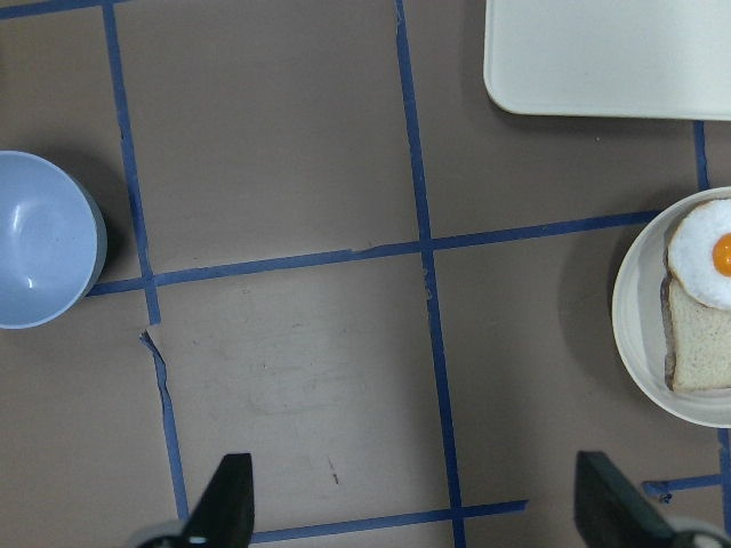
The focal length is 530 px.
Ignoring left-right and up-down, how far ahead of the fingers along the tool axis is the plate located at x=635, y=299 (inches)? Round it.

11 in

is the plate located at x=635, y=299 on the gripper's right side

yep

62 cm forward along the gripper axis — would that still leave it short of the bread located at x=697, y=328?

nope

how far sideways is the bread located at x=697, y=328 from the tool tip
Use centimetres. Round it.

26 cm to the right

